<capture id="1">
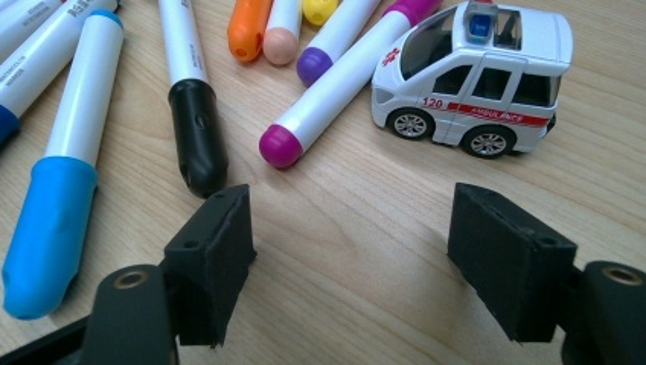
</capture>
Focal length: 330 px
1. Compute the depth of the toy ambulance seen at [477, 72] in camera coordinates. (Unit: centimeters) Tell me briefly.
Depth: 10.1 cm.
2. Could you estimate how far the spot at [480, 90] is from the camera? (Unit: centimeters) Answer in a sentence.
The depth is 10.6 cm.
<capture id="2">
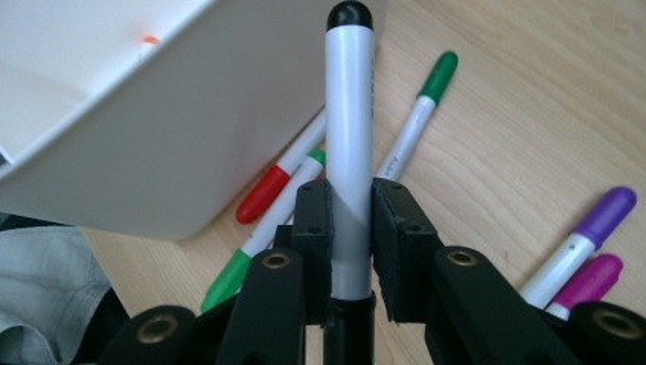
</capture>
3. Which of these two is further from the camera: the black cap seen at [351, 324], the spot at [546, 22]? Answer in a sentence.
The spot at [546, 22] lies farther out.
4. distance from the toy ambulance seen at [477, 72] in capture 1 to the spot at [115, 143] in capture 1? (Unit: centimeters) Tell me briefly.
Somewhere around 13.4 cm.
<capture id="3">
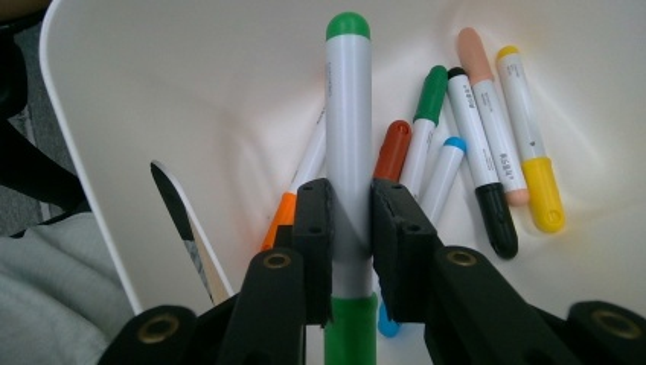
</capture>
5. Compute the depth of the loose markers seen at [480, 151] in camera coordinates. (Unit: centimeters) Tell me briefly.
22.0 cm, roughly.
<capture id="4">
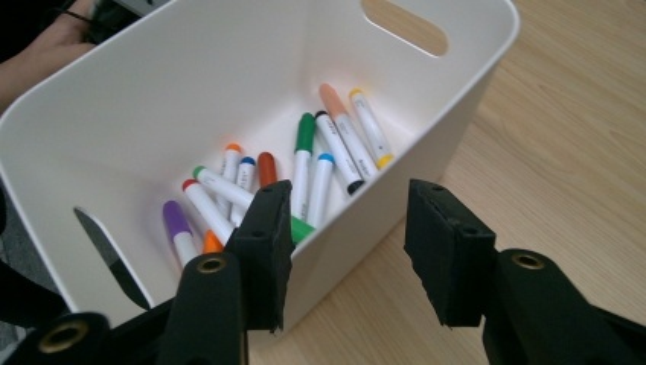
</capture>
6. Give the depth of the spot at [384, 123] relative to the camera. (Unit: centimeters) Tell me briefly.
About 31.9 cm.
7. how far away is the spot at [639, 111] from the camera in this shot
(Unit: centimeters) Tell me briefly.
About 30.4 cm from the camera.
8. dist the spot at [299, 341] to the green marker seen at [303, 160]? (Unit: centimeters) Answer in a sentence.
I'd say 15.1 cm.
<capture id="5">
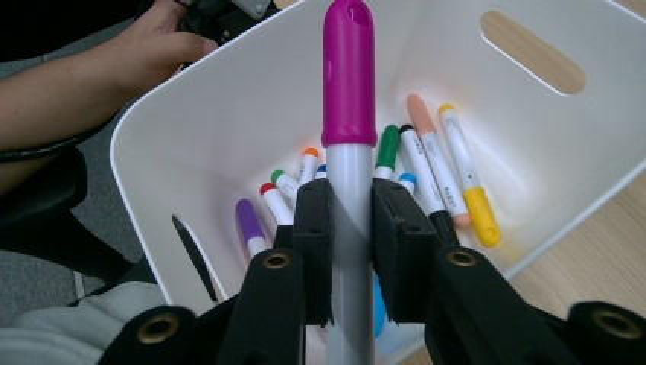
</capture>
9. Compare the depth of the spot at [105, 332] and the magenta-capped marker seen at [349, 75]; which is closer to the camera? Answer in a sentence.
That's the magenta-capped marker seen at [349, 75].
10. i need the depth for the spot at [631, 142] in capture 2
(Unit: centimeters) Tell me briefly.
Estimated at 22.9 cm.
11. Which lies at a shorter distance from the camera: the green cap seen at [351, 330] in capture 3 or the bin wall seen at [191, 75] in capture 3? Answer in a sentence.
The green cap is closer.
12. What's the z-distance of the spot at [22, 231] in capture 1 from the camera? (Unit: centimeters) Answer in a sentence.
I'd estimate 9.5 cm.
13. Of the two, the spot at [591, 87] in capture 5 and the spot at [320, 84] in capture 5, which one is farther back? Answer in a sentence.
The spot at [320, 84] in capture 5 is the more distant one.
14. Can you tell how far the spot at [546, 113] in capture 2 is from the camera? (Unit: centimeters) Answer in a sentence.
It's roughly 24.1 cm from the lens.
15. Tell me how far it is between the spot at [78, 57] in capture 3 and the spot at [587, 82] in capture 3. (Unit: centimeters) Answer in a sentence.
It's about 27.5 cm.
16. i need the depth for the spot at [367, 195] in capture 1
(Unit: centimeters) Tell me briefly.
Looks like 11.8 cm.
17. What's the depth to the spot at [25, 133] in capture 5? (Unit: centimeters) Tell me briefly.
Close to 29.3 cm.
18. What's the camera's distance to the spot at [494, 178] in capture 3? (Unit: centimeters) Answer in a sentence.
It's roughly 21.4 cm from the lens.
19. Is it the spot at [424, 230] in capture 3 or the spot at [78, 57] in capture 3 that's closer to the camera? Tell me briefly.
The spot at [424, 230] in capture 3, it seems.
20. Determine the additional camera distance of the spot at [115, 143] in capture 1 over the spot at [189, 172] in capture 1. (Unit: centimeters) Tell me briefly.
About 2.3 cm.
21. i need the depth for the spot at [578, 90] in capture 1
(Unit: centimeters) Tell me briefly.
Close to 14.3 cm.
